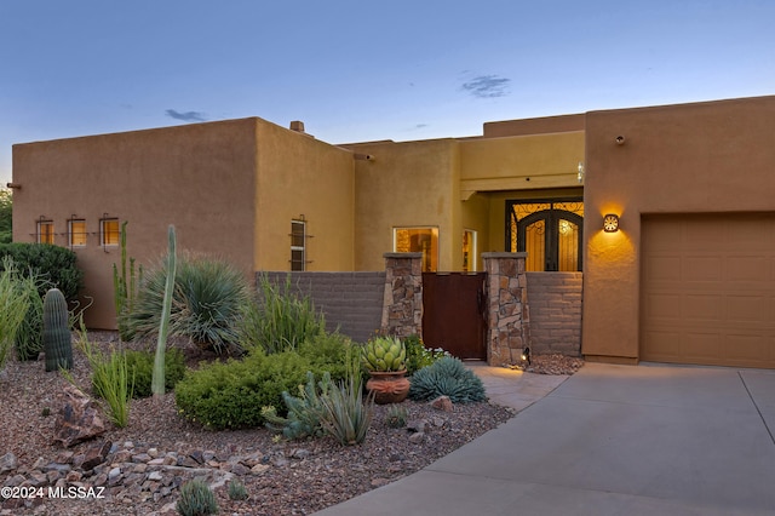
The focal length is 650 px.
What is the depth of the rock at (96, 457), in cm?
581.8
